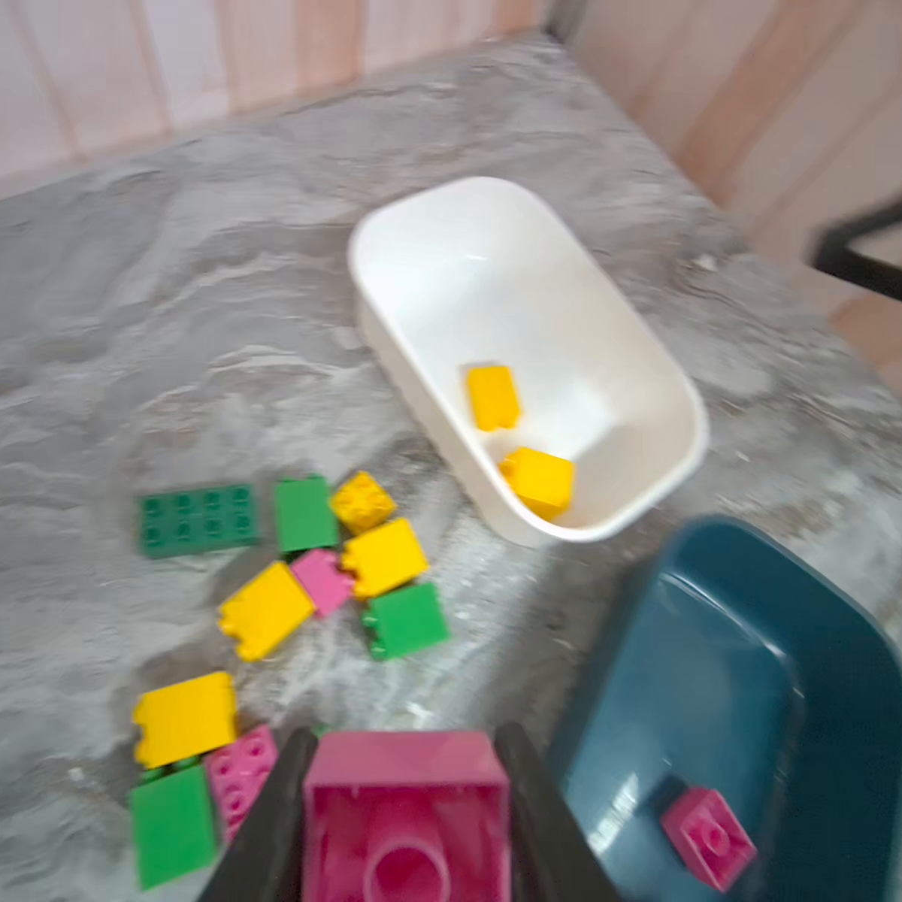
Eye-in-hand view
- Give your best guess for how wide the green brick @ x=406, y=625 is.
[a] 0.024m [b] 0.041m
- [b] 0.041m
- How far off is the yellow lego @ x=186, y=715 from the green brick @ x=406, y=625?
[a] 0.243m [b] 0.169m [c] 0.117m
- [c] 0.117m
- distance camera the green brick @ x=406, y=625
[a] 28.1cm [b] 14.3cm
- [a] 28.1cm
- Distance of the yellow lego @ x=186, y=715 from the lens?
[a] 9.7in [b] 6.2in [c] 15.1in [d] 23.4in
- [a] 9.7in
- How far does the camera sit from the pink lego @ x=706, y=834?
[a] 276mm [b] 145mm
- [a] 276mm
